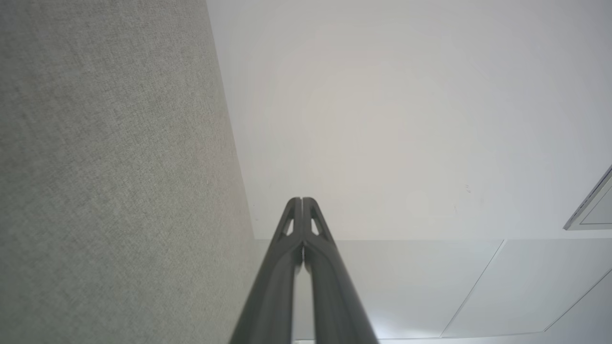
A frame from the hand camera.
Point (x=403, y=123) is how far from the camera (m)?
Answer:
0.501 m
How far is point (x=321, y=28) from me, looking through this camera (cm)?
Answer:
42.1 cm
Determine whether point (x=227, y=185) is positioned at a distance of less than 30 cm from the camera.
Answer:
no
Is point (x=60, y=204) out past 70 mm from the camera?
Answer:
yes
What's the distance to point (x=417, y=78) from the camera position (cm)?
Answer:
45.7 cm
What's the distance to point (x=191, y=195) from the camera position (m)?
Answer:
0.263 m
